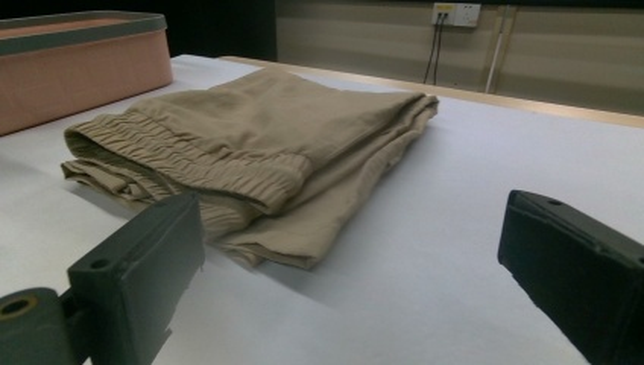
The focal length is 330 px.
How far would I have to move to get from point column 272, row 169 to point column 486, row 306 in a straight line in cm? Roughly is fine. roughly 14 cm
How far would I have to move to get from point column 389, row 110 to point column 281, row 19 in a straight line in cm? Roughly is fine. roughly 154 cm
How far would I have to move to get from point column 81, row 221 to point column 146, row 233 in a straight line in cm? Roughly is fine. roughly 20 cm
How far away from the viewer does point column 272, row 169 sit in cm? Roughly is fine. Depth: 21 cm.
Compute the depth of point column 281, row 19 in camera coordinates. Use cm. Roughly is fine. Maybe 161 cm.
Estimate the distance from the camera to point column 146, row 233. Use cm. Roughly is fine. It's 7 cm away.
